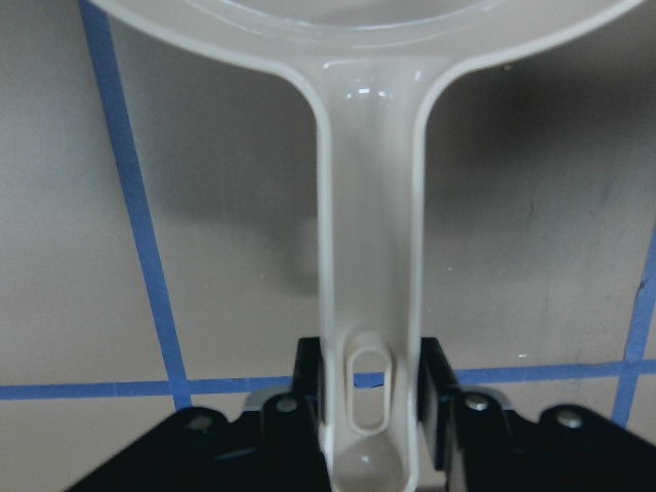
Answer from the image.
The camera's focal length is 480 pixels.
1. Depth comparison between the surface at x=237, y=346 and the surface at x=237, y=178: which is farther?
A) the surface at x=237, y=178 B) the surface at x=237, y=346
B
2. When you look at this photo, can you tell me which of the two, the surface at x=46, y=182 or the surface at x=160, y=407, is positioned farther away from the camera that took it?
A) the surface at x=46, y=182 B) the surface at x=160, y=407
B
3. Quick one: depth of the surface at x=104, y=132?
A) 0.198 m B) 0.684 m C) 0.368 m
A
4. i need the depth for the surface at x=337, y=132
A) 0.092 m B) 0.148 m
B
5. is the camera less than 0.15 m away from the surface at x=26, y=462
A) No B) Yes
A
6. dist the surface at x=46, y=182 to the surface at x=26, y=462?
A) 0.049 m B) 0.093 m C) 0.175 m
C
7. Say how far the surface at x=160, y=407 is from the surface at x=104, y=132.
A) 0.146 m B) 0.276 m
A
